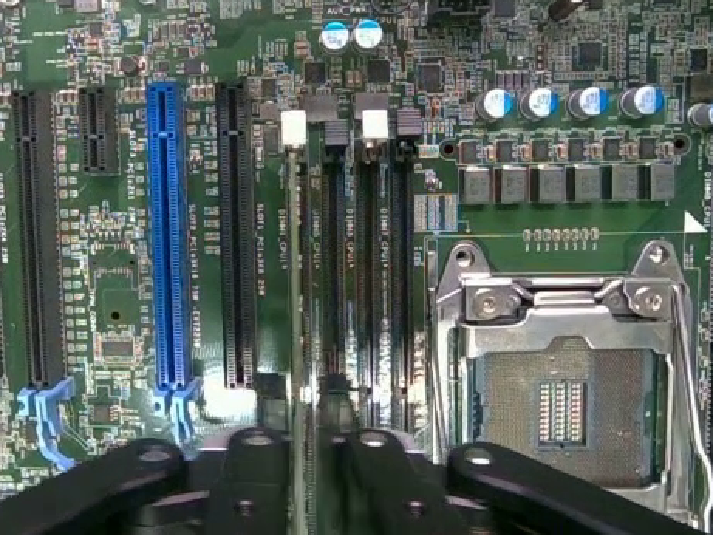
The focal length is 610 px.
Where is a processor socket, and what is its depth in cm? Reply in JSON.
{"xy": [565, 395], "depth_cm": 18.0}
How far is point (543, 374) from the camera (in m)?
0.179
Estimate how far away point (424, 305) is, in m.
0.182
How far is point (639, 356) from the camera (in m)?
0.177
